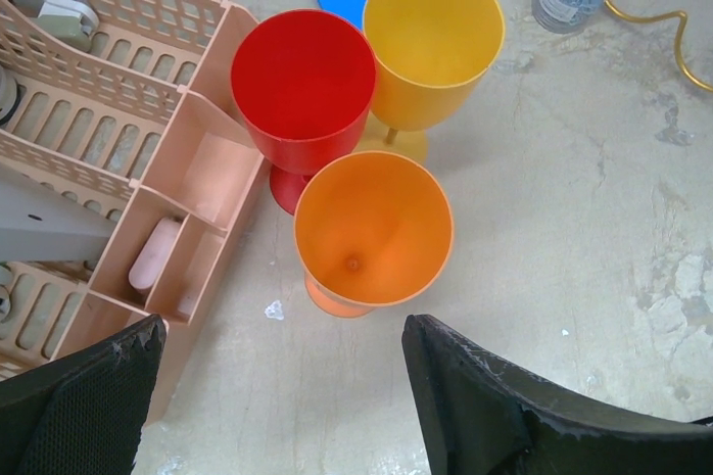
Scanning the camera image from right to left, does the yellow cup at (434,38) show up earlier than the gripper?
yes
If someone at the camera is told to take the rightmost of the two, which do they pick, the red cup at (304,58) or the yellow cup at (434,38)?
the yellow cup
